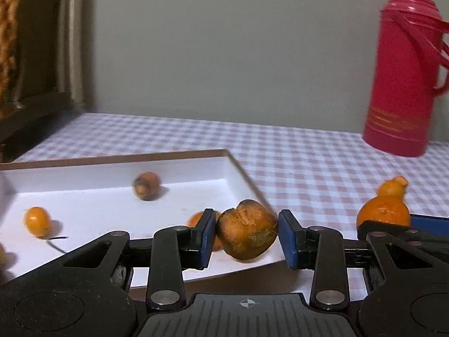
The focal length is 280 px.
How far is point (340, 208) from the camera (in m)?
0.339
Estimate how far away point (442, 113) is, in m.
0.609
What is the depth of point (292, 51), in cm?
59.9
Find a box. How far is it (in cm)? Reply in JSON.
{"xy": [237, 169], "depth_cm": 33.8}
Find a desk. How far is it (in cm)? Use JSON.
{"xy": [323, 167], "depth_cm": 44.7}
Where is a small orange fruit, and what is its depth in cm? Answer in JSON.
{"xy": [37, 221], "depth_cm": 21.7}
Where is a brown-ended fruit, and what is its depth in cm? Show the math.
Position in the image: (146, 186)
Edge pixels: (143, 172), (151, 201)
Size in pixels = sqrt((151 - 143)^2 + (201 - 172)^2) = 30 px
Real size ≈ 3.5 cm
Distance = focal length * real size / size in pixels = 280 * 3.5 / 30 = 32.7 cm
